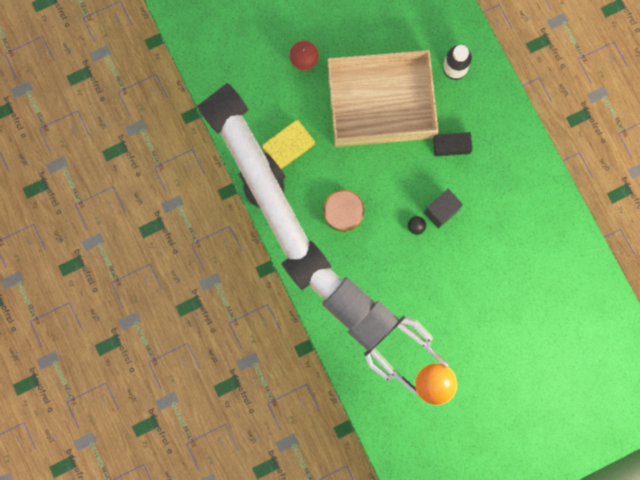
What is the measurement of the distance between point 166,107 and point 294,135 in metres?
0.815

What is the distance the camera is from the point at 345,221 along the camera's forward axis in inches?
96.13

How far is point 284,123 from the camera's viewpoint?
2.511 meters

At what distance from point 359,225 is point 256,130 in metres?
0.301

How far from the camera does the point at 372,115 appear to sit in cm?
251.3

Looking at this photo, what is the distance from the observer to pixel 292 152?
8.097 feet

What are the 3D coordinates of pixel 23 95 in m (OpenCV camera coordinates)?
(-0.807, -0.393, 3.193)

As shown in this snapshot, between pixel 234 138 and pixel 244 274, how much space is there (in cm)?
100.0

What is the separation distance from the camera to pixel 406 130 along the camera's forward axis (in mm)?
2508

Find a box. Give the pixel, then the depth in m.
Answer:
(452, 144), 2.468 m

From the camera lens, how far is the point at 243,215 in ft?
10.311

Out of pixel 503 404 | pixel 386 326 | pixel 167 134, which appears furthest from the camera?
pixel 167 134

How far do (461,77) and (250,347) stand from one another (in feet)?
3.201

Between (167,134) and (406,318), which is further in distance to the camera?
(167,134)

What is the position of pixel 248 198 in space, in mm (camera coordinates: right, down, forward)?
(-149, -87, 2451)

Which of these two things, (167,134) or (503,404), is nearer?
(503,404)

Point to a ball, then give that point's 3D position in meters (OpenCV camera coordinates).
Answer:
[416, 225], at (0.200, -0.030, 2.437)

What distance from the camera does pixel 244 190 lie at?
245.4cm

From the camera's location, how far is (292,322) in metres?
3.096
